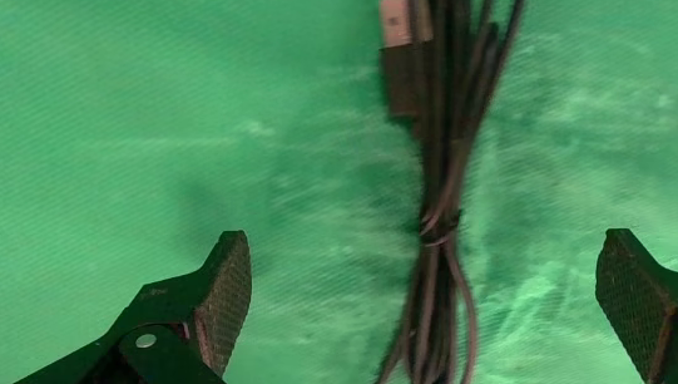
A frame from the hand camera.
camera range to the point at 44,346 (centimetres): 16
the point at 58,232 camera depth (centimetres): 15
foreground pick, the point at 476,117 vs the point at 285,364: point at 476,117
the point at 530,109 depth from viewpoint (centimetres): 14
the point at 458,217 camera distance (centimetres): 15
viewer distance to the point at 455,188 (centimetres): 14
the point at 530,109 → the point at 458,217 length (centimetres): 3
